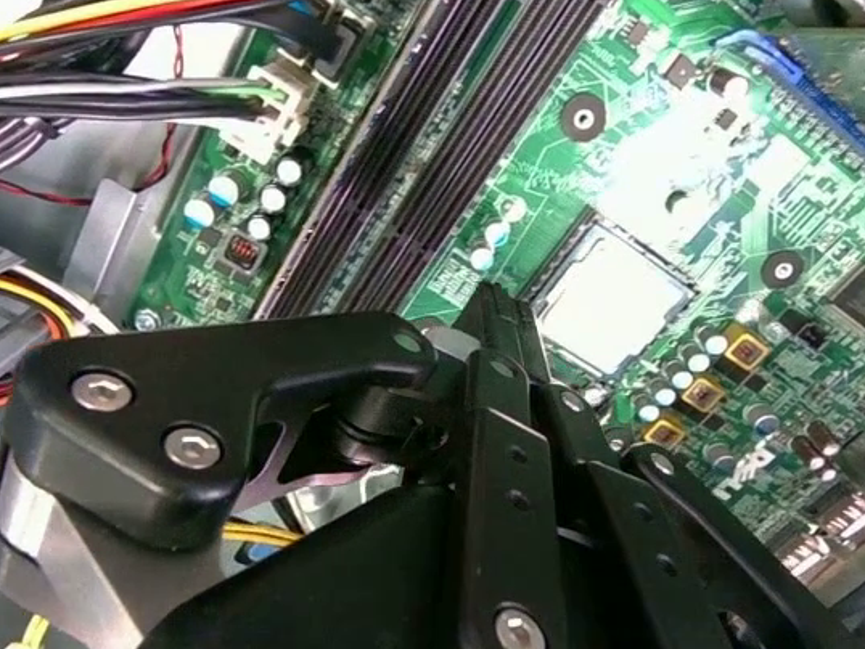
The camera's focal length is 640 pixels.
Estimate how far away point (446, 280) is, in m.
0.19
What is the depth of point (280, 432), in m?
0.10
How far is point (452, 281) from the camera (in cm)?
18.9
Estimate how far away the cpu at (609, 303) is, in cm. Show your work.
Actual size ≈ 3.6 cm
Edge pixels: (569, 357), (643, 258)
Size in pixels = sqrt((643 - 569)^2 + (357 - 258)^2) = 124 px
Distance from the camera = focal length * actual size / size in pixels = 640 * 3.6 / 124 = 18.6 cm
